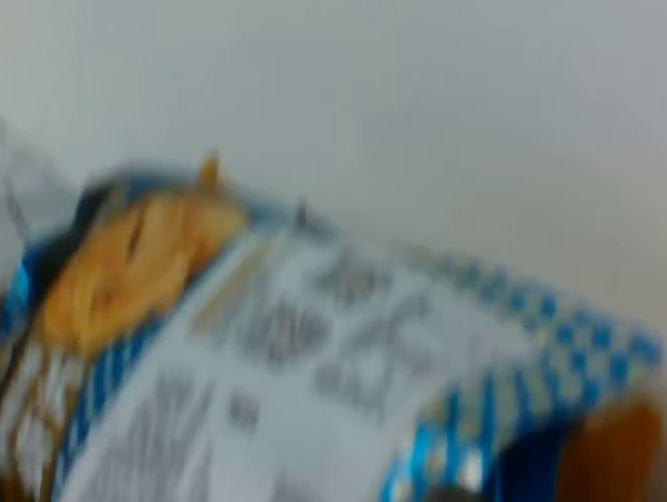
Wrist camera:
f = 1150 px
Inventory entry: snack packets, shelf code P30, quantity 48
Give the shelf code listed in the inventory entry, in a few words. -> Shelf code P30
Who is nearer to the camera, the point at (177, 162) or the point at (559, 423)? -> the point at (559, 423)
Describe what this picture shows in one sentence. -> A blurry close-up shows a crinkled, shiny package with a printed label and a golden-brown food picture, in front of a plain pale surface.
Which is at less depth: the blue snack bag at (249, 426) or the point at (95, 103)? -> the blue snack bag at (249, 426)
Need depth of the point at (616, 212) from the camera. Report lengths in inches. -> 13 inches
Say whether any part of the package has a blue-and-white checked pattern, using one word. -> Yes
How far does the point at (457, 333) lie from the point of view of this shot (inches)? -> 11 inches
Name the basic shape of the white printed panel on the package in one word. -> Rectangular
